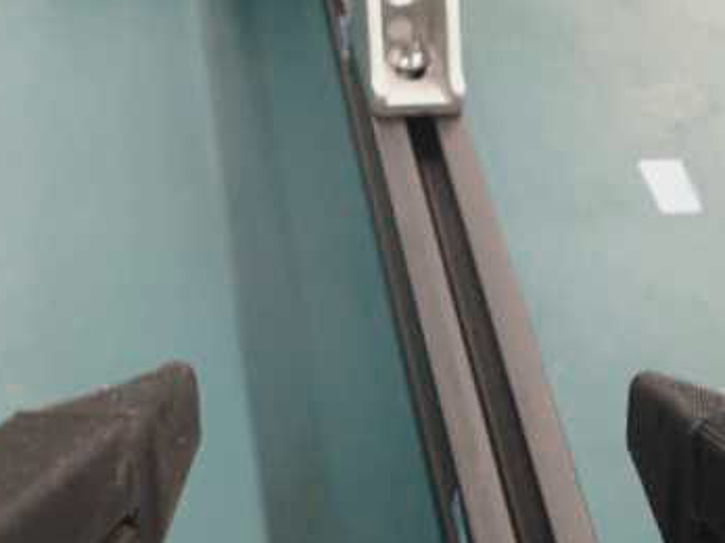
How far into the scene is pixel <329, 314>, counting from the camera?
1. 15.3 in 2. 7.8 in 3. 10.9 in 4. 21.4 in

3. 10.9 in

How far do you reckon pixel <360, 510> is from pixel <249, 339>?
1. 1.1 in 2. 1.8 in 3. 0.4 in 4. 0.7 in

2. 1.8 in

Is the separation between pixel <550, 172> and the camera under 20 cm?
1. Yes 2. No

2. No

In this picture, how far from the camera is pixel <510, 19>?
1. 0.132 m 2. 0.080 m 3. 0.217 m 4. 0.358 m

4. 0.358 m

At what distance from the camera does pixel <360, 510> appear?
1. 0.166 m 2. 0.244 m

2. 0.244 m

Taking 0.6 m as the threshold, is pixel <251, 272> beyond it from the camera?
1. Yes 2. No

2. No

